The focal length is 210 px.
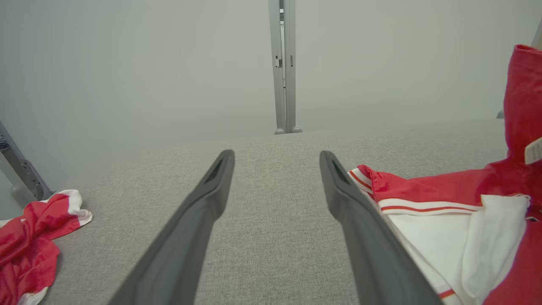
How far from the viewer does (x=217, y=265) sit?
20.7 cm

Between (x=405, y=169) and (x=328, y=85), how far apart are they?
0.501 m

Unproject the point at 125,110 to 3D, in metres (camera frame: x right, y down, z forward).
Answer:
(-0.512, -0.125, 0.718)

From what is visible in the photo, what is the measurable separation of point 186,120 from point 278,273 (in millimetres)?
676

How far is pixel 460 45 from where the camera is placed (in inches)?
27.91

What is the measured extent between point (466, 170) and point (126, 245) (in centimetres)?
45.4

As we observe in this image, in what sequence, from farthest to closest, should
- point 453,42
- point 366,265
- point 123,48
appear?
point 453,42 → point 123,48 → point 366,265

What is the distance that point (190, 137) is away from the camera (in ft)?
2.584

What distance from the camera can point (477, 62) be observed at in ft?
2.438

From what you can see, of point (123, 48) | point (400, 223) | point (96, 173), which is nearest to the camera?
point (400, 223)

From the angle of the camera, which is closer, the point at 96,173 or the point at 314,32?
the point at 96,173

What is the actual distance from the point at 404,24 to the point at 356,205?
0.834m

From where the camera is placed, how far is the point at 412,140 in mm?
395

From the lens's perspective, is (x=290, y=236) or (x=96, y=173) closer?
(x=290, y=236)

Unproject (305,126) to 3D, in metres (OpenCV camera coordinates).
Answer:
(0.135, -0.079, 0.809)

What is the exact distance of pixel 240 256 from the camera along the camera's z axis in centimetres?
21.4

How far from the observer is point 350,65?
714mm

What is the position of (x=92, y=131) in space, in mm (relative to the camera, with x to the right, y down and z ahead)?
(-653, -52, 741)

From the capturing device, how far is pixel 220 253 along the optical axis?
0.218 meters

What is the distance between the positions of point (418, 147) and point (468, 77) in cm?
69.4

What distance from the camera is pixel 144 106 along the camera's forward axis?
2.354 feet

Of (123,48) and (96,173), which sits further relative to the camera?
(123,48)

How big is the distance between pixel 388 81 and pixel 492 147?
461 mm
